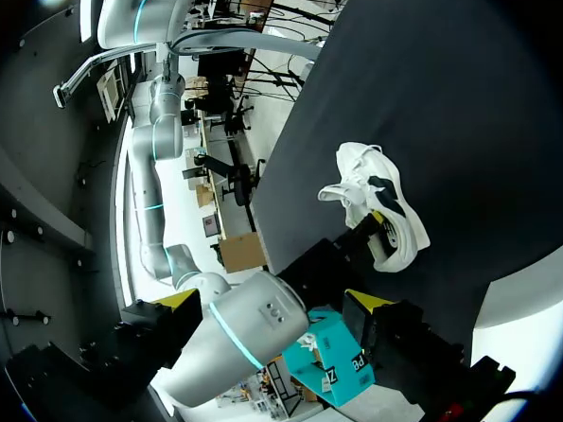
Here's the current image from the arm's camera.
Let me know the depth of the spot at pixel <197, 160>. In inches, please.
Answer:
99.3 inches
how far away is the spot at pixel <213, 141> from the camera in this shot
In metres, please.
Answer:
4.193 metres
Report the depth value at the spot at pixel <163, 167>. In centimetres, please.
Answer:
352.0 centimetres
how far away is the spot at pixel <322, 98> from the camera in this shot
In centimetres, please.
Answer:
49.6 centimetres
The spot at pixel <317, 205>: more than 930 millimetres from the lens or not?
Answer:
no
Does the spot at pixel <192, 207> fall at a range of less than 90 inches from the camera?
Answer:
no
